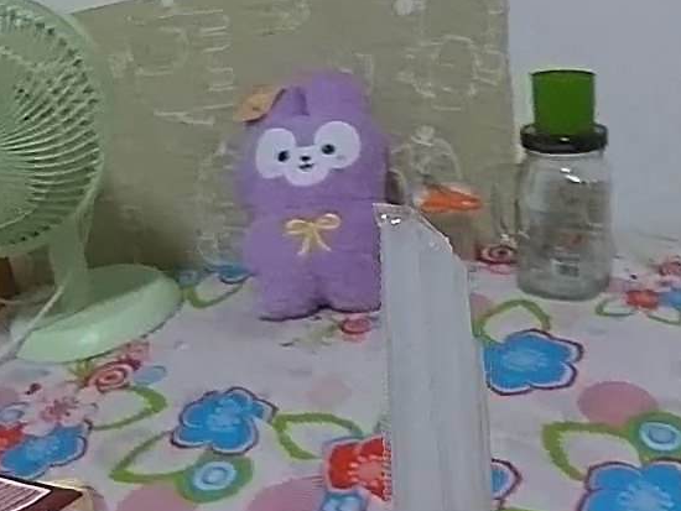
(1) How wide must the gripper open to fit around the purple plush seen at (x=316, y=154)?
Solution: 129 millimetres
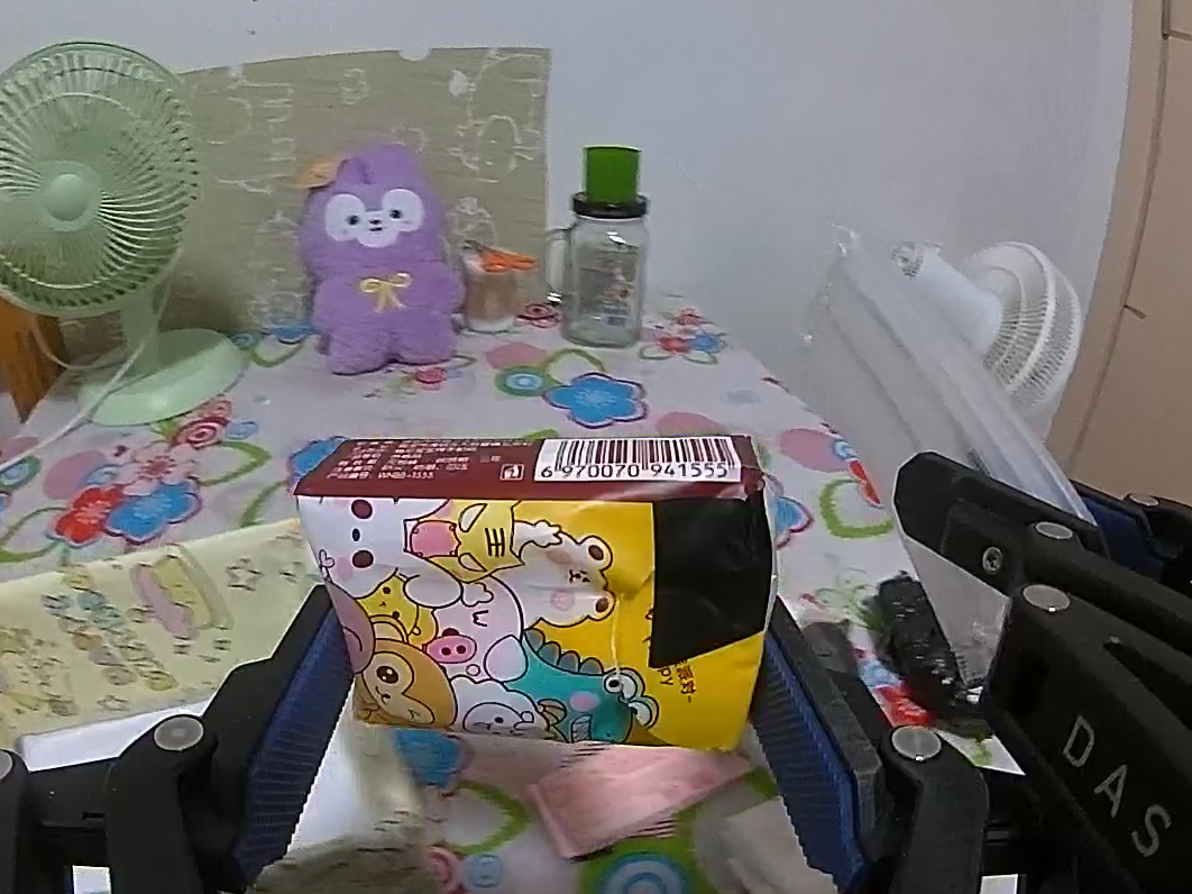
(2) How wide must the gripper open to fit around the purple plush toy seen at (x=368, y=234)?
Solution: 127 millimetres
